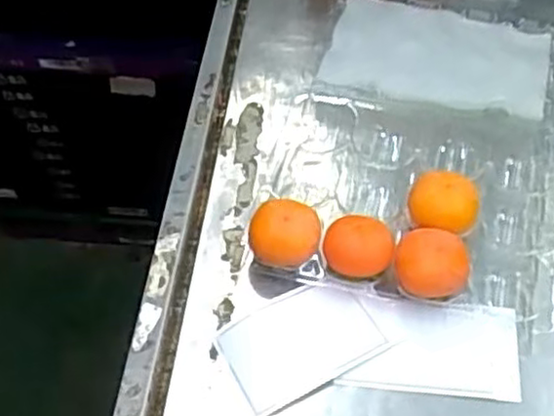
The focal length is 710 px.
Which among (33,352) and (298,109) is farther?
(33,352)

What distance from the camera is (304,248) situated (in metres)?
0.50

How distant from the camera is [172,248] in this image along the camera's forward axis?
51.5 cm

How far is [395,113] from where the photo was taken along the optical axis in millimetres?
601

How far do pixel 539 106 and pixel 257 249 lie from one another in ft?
0.91

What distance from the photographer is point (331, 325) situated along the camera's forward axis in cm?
49.2

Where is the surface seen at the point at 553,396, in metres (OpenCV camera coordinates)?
(0.182, 0.124, 0.461)

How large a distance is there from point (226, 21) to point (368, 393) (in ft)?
1.20

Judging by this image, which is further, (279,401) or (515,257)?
(515,257)

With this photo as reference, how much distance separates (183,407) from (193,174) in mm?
183

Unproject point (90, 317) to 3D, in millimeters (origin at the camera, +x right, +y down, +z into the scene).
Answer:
(-368, 216, 1400)

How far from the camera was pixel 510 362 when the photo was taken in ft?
1.55

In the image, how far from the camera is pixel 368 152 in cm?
58.7

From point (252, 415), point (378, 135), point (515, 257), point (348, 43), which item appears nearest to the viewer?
point (252, 415)

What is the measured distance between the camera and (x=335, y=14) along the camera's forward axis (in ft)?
2.26

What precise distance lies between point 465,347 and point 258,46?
353mm

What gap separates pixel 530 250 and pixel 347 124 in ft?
0.59

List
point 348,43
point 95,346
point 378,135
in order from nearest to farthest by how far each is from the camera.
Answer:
1. point 378,135
2. point 348,43
3. point 95,346

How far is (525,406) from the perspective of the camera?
0.46m

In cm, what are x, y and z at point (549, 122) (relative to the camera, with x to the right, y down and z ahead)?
(22.6, -7.1, 59.1)

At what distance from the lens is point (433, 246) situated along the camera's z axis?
1.579ft

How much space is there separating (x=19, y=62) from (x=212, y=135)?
0.71 m

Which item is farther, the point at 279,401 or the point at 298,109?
the point at 298,109
